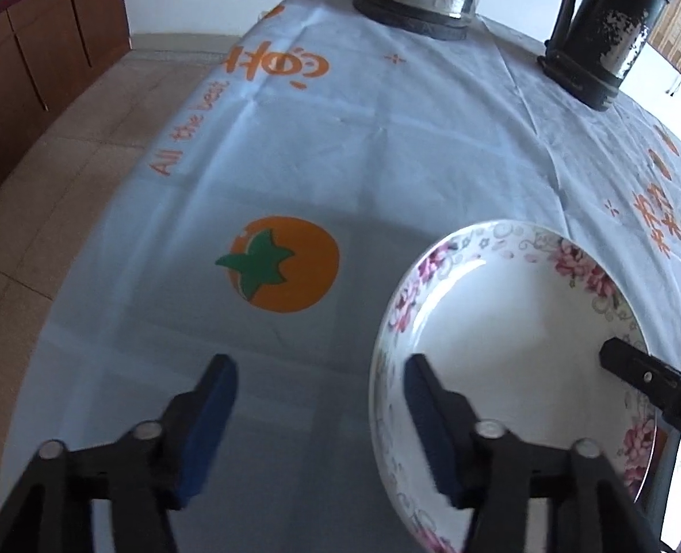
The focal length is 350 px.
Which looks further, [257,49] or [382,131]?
[257,49]

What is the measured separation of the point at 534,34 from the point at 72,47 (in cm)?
233.0

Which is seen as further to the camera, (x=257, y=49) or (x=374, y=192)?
(x=257, y=49)

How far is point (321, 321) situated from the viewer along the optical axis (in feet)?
0.511

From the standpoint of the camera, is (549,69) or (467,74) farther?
(549,69)

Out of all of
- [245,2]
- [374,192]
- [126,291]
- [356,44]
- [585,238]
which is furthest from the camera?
[245,2]

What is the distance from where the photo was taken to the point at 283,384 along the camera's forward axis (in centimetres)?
13.9

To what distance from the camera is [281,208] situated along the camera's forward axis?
18.1 cm

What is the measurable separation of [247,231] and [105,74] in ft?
7.145

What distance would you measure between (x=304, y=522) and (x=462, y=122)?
283 millimetres

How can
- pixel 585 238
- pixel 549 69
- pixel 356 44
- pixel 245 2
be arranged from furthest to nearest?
pixel 245 2
pixel 549 69
pixel 356 44
pixel 585 238

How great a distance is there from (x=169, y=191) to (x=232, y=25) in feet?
6.354

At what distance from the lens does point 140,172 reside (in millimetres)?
176

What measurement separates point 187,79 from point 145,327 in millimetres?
1849

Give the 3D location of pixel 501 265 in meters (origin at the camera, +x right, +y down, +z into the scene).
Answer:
(0.085, -0.006, 0.171)

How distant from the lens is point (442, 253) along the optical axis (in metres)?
0.151

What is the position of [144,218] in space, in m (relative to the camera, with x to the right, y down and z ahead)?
(-0.103, -0.031, 0.164)

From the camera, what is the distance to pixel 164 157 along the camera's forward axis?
18.5cm

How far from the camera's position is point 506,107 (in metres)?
0.284

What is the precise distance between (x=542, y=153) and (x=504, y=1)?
155.9 cm

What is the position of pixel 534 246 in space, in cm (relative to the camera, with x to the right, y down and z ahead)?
(10.6, -1.6, 17.0)

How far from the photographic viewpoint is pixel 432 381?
99 mm

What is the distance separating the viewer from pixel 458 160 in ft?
0.742
